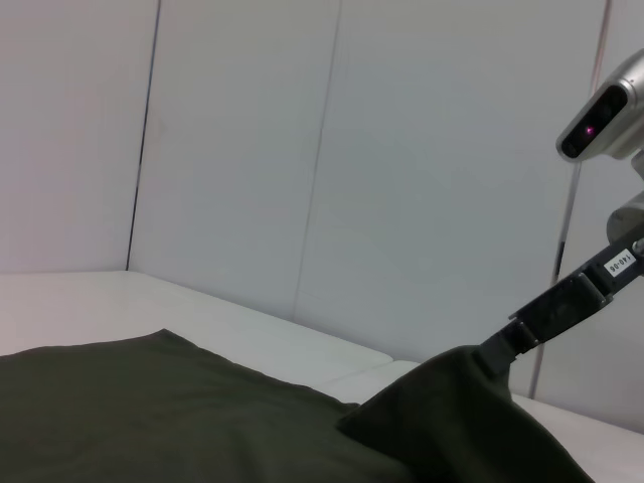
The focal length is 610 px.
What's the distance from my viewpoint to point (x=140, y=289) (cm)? 105 cm
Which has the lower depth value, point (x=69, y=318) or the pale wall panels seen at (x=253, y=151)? point (x=69, y=318)
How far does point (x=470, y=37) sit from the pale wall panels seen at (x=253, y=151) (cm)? 40 cm
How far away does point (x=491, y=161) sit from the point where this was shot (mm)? 840 mm
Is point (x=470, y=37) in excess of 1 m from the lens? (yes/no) no
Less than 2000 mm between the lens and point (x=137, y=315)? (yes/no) yes
